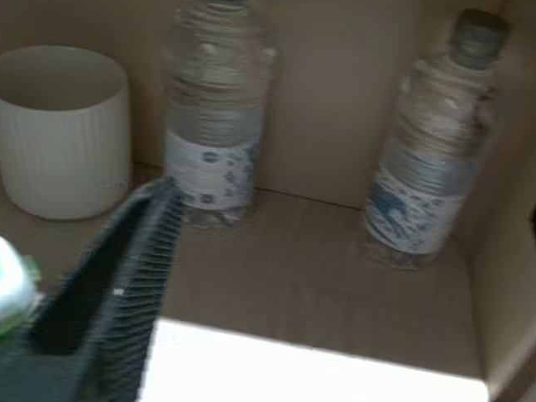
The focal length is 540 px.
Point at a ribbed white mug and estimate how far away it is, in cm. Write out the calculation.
Pixel: (50, 90)
Endpoints: (31, 46), (36, 214)
Span in pixels = sqrt((36 - 31)**2 + (214 - 46)**2) = 168 px
Actual span ~ 12.7 cm
Depth = focal length * actual span / span in pixels = 540 * 12.7 / 168 = 40.8 cm
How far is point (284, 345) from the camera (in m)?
0.353
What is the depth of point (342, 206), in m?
0.477
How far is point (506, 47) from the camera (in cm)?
36.8
